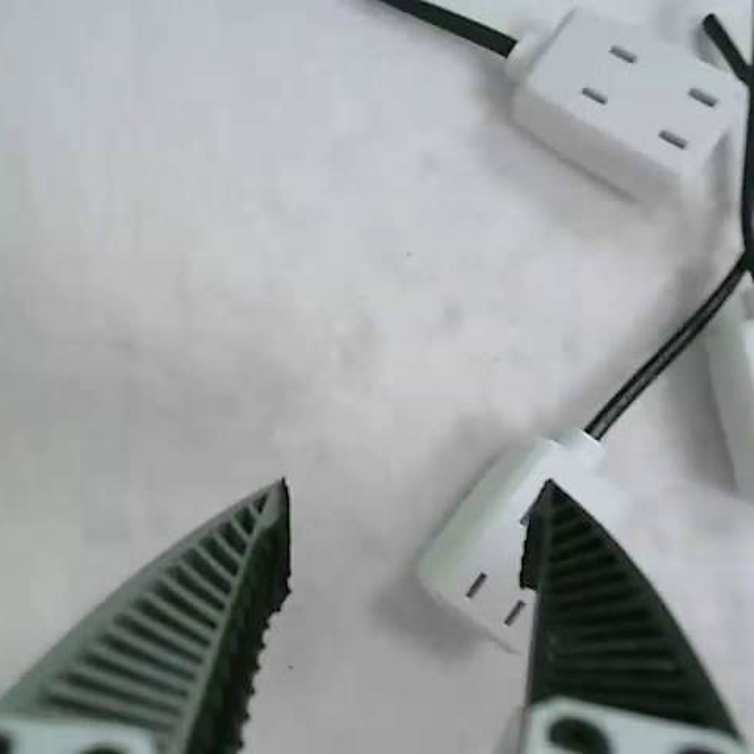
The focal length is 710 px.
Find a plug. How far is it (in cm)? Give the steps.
Pixel: (616, 98)
Edges: (515, 45), (710, 151)
Size in the image = √((710 − 515)² + (151 − 45)²) = 222 px
Real size ≈ 5.6 cm
Distance = focal length × real size ÷ size in the image = 710 × 5.6 ÷ 222 = 17.9 cm
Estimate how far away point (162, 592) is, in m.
0.098
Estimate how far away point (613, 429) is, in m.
0.190
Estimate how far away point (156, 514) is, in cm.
19.8
